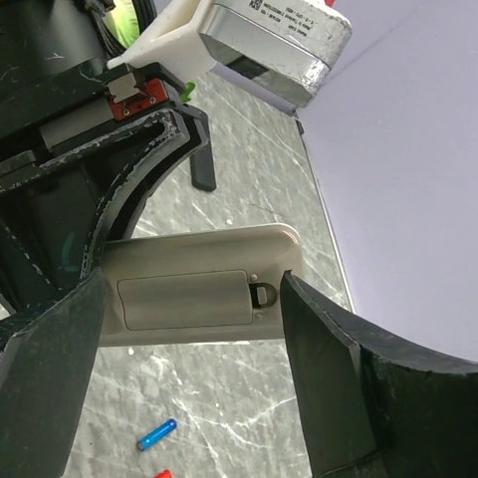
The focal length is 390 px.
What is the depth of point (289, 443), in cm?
48.3
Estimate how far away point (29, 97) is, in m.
0.13
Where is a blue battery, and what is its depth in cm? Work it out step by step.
Location: (158, 433)
Edge pixels: (138, 448), (176, 422)
Span in pixels = √((176 - 138)² + (448 - 422)²) = 46 px
Actual span ≈ 4.4 cm
Depth = focal length · actual span / span in pixels = 390 · 4.4 / 46 = 37.3 cm
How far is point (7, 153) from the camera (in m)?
0.14
